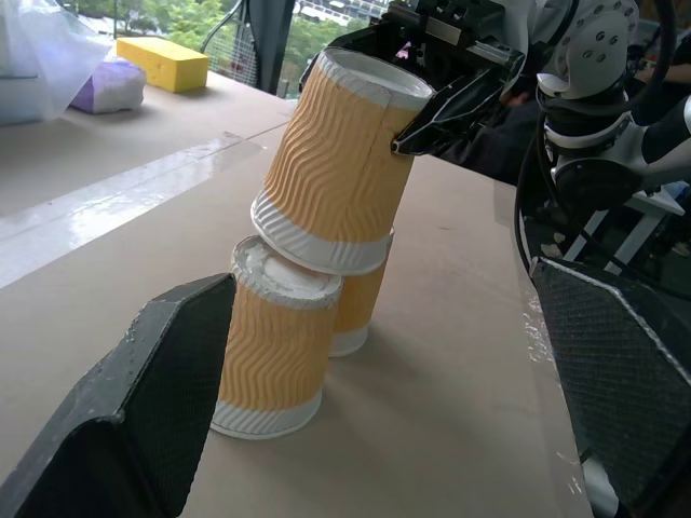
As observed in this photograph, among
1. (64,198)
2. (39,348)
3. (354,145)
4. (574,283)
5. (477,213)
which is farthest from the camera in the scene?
(477,213)

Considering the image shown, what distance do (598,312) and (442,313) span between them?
281mm

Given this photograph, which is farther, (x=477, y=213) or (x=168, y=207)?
(x=477, y=213)

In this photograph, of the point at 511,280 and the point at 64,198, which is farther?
the point at 511,280

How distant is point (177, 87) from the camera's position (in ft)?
2.086

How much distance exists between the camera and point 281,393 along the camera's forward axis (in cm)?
20.1

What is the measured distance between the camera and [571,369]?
0.083 metres

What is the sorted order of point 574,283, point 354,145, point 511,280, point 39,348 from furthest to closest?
point 511,280
point 39,348
point 354,145
point 574,283

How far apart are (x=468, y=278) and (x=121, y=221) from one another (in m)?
0.308

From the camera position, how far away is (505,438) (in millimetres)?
257

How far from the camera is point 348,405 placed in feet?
0.798

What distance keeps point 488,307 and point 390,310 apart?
105 millimetres

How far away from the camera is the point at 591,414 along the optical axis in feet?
0.252

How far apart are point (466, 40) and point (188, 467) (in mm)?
226

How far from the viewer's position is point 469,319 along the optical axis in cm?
35.7

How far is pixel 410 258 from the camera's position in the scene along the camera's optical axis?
419 millimetres

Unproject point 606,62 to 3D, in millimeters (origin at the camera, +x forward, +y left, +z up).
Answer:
(285, -175, 135)

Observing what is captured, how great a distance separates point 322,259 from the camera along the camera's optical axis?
7.85 inches

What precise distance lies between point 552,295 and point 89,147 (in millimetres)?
456

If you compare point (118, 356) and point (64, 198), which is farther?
point (64, 198)

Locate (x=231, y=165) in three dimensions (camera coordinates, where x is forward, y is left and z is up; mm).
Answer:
(476, 128, 107)

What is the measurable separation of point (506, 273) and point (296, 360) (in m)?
0.321

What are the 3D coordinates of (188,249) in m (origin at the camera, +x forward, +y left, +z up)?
(0.322, 0.119, 0.009)
